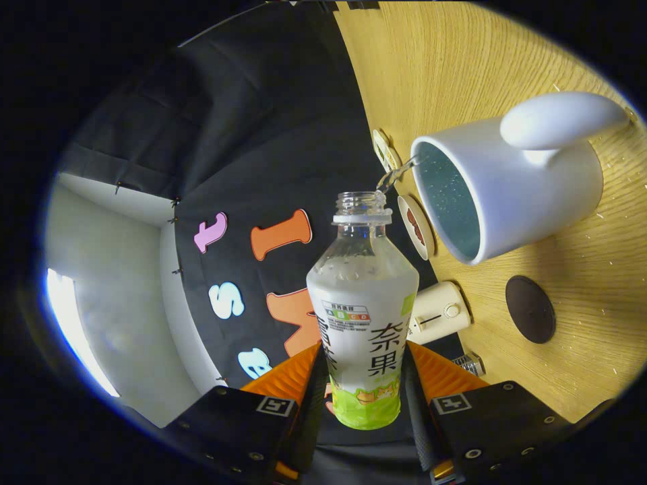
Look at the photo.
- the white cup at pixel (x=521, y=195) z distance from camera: 6.5 centimetres
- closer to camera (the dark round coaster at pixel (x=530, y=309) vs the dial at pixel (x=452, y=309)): The dark round coaster
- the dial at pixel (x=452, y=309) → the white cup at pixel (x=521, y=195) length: 42.4 centimetres
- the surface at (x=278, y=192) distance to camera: 99.2 centimetres
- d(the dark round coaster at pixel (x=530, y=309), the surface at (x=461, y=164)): 25.0 centimetres
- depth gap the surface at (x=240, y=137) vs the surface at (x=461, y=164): 98.3 centimetres
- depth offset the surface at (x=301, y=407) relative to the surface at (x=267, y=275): -85.3 centimetres
